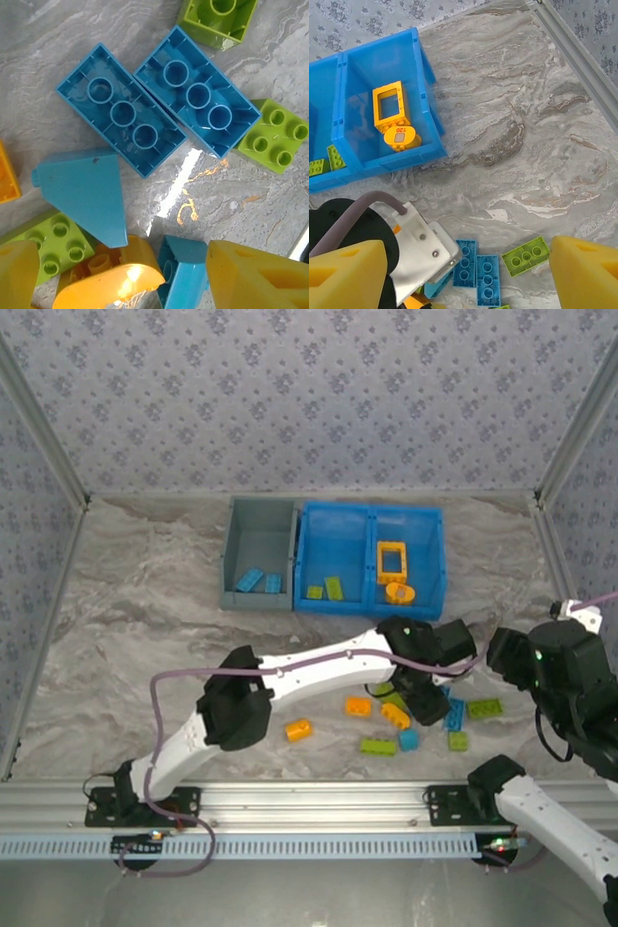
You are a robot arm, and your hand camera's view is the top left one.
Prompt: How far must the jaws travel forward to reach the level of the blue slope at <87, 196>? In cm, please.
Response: The blue slope at <87, 196> is 3 cm ahead.

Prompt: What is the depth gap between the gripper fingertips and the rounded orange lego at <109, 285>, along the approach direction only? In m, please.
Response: Roughly 0.02 m ahead of the tips.

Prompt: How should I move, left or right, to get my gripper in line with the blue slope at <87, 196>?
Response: Hmm, left.

